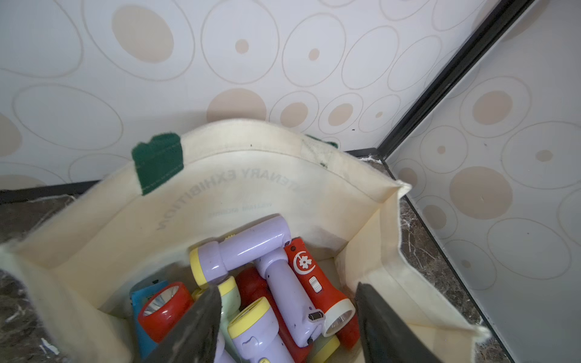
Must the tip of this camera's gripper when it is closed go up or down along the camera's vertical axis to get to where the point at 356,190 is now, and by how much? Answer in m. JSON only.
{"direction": "up", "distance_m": 0.042}

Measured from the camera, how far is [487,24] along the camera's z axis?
0.353m

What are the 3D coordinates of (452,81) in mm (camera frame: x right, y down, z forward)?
(337, -192, 415)

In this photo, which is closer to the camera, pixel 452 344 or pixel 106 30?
pixel 452 344

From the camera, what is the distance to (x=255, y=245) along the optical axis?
0.246 meters

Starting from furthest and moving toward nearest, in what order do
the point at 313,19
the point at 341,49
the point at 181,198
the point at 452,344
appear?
the point at 341,49 → the point at 313,19 → the point at 181,198 → the point at 452,344

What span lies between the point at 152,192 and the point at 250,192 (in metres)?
0.103

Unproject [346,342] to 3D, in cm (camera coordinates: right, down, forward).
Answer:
(7.2, 18.5, 24.8)

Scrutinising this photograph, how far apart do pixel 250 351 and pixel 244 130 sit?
0.193m

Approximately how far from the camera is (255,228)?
0.252 m

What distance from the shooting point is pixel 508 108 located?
0.364m

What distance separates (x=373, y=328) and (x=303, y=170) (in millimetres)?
152

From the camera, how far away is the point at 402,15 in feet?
1.018

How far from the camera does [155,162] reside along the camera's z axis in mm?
144

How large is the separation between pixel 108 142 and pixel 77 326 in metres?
0.276

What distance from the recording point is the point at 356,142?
0.548 metres

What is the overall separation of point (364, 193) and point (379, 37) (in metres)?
0.270

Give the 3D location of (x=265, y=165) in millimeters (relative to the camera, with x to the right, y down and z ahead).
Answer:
(-25, -17, 224)

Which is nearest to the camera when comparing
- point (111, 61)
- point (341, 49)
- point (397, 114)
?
point (111, 61)

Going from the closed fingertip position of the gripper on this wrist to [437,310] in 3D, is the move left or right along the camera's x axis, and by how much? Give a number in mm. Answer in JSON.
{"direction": "right", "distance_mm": 107}

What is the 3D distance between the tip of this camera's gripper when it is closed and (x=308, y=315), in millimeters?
143

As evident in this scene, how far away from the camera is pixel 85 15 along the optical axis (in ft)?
0.670

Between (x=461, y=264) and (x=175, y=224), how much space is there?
594 millimetres

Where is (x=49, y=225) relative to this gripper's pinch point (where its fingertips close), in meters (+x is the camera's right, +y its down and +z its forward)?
(-0.122, -0.029, 0.009)

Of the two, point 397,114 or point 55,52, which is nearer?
point 55,52

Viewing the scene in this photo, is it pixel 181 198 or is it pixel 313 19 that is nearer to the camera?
pixel 181 198

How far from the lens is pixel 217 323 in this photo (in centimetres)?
8.9
